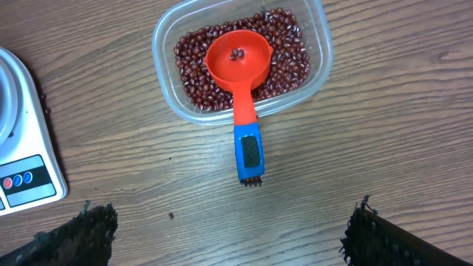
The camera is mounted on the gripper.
Measured along the approach axis, the fingertips are short of the scale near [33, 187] by 0.169 m.
The up/down move of the end effector in its own frame that lines it up with the bowl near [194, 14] is 0.078 m up.
The end effector reaches the scoop with its fingertips after moving 0.004 m to the right, 0.020 m up and 0.186 m forward.
Laterally, the scale lies away from the gripper tips by 0.254 m to the left.
Relative to the camera, the bowl sits at a depth of 0.228 m.
